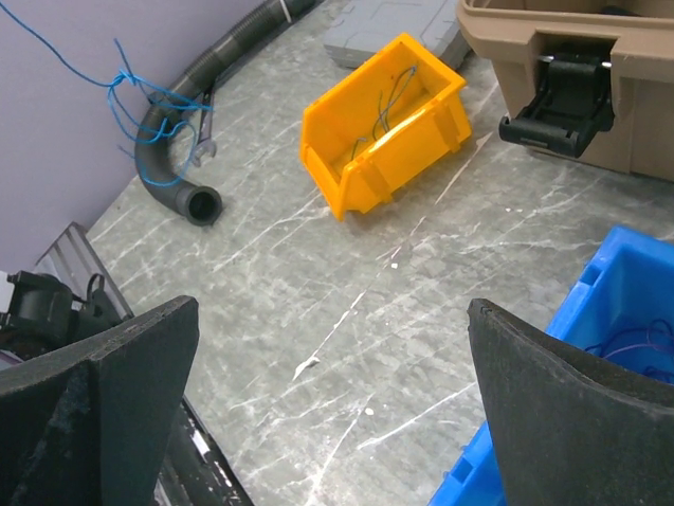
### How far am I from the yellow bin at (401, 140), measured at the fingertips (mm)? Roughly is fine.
The yellow bin at (401, 140) is 328mm away.

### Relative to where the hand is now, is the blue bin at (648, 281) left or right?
Easy: right.

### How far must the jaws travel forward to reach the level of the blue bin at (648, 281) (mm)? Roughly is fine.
Still 85mm.

